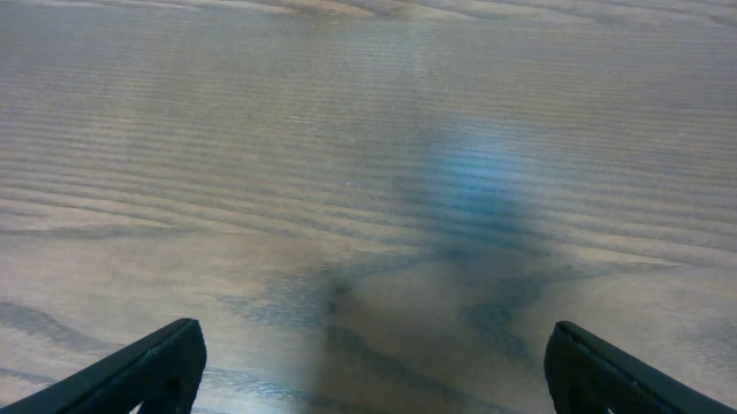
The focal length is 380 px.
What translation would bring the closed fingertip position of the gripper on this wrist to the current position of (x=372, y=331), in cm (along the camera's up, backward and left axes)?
(-2.6, -8.5, -0.1)

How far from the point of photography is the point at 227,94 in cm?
25.1

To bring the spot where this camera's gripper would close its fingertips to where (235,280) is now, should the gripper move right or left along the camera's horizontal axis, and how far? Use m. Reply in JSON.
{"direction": "left", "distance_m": 0.070}

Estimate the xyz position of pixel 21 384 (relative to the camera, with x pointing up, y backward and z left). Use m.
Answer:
(-0.084, -0.176, 0.166)

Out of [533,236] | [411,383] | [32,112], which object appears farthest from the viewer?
[32,112]

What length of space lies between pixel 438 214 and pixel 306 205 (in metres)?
0.074

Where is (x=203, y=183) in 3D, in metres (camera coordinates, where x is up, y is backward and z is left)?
(0.014, -0.221, 0.100)

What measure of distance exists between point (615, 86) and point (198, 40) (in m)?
0.293

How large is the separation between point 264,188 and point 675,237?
0.739 feet

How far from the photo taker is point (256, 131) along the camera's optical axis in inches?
9.30

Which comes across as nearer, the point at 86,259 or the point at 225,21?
the point at 86,259

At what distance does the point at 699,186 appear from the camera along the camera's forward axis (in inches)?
8.14

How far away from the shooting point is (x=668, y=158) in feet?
0.708

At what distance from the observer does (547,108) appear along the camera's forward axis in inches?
9.26

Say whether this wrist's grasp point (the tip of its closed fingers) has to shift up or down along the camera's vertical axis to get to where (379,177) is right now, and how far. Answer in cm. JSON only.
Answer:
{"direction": "up", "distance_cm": 5.1}

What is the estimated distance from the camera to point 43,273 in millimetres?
200

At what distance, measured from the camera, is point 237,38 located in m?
0.274

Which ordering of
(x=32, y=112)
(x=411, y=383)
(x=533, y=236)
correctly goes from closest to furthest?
1. (x=411, y=383)
2. (x=533, y=236)
3. (x=32, y=112)

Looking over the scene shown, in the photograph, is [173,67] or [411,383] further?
[173,67]

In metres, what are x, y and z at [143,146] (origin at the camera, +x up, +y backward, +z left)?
(0.039, -0.235, 0.144)

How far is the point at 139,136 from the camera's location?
9.39 inches

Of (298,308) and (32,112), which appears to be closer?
(298,308)

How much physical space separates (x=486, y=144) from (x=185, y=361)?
0.193 metres

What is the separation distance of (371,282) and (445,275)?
0.038 metres

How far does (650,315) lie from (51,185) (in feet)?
1.109

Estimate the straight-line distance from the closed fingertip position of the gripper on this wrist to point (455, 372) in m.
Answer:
0.095

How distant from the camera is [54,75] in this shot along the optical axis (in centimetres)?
26.5
